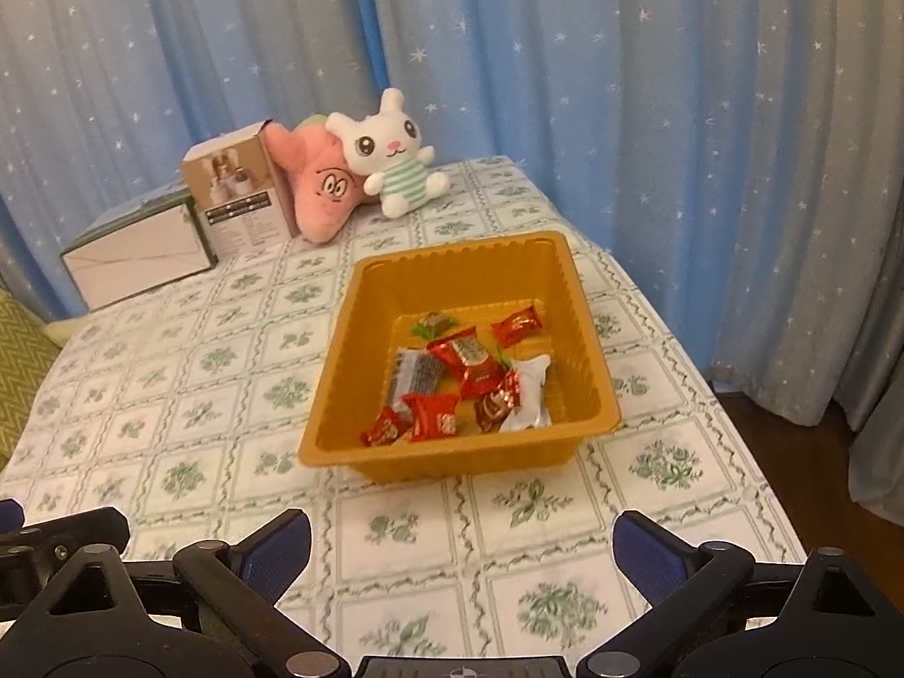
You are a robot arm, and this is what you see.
Is the measured width of the orange tray at <477, 282> below 0.4m? Return a boolean. -> true
With the red candy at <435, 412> as the fixed target, is the orange tray at <477, 282> moved down or up in the image? -> down
